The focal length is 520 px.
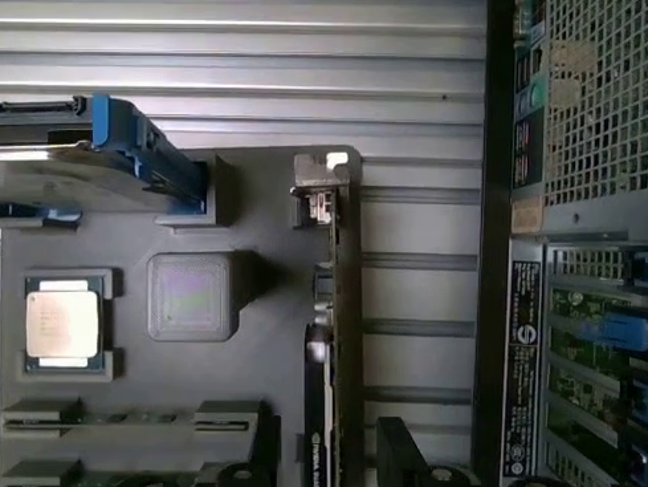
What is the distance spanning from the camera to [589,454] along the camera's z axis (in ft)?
0.806

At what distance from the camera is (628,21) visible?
0.639ft

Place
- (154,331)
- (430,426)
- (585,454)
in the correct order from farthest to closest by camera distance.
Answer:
1. (430,426)
2. (585,454)
3. (154,331)

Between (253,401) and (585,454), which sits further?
(253,401)

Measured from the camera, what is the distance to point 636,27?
0.191 meters

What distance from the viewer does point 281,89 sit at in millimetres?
318

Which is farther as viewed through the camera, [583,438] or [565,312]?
[565,312]

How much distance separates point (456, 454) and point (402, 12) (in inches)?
10.53

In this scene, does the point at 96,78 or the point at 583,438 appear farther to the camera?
the point at 96,78

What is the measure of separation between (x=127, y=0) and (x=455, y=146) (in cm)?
22.4

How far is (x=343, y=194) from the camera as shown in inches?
10.65

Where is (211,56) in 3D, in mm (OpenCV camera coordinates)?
(-70, -116, 317)

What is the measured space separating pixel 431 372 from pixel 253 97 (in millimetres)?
197

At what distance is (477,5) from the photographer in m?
0.321

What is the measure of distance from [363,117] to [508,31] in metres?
0.094

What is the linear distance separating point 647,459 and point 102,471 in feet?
0.903

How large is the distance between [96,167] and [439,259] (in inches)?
8.21

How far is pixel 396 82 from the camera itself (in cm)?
31.9

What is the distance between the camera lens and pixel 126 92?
31.6cm

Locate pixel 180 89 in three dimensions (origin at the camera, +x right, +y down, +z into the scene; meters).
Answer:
(-0.089, -0.096, 0.317)

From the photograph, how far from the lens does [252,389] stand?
306mm

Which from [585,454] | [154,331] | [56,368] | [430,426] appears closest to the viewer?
[154,331]

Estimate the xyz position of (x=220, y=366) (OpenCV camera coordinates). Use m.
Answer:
(-0.061, 0.073, 0.306)
